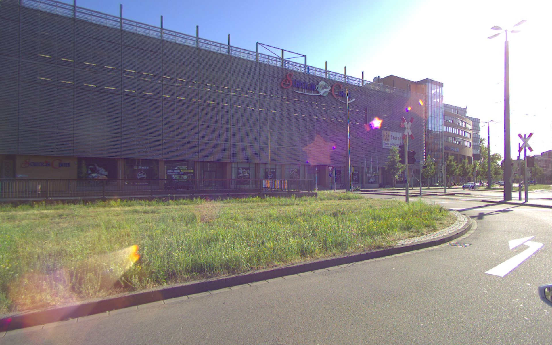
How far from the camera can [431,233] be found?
25.4ft

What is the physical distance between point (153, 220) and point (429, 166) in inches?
2525

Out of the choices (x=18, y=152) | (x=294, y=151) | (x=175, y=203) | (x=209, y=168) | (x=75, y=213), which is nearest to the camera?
(x=75, y=213)

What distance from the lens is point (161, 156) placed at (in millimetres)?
41971

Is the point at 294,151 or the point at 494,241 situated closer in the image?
the point at 494,241

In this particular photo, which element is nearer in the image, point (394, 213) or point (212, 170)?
point (394, 213)

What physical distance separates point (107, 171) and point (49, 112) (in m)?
9.37

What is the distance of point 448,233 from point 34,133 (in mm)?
44170

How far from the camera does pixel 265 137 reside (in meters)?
50.7

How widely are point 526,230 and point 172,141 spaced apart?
42.2 meters

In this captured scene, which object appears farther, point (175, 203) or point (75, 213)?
point (175, 203)

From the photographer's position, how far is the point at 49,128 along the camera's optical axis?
116 feet

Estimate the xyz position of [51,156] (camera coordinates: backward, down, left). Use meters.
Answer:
(-35.83, -2.15, 28.71)

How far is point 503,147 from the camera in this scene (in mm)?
21063

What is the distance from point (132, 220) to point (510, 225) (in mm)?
12412

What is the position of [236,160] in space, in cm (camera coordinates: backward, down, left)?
(-4860, -224, 718)

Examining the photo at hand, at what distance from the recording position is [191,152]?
44408 mm

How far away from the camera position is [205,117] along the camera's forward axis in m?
45.3

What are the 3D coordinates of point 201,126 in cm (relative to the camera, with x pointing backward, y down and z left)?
(-4494, -732, 1222)

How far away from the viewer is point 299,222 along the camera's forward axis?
880 cm

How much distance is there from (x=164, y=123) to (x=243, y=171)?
14692 mm

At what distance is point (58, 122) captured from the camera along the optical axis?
35934 millimetres

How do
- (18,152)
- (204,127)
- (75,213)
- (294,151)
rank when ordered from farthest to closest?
(294,151)
(204,127)
(18,152)
(75,213)
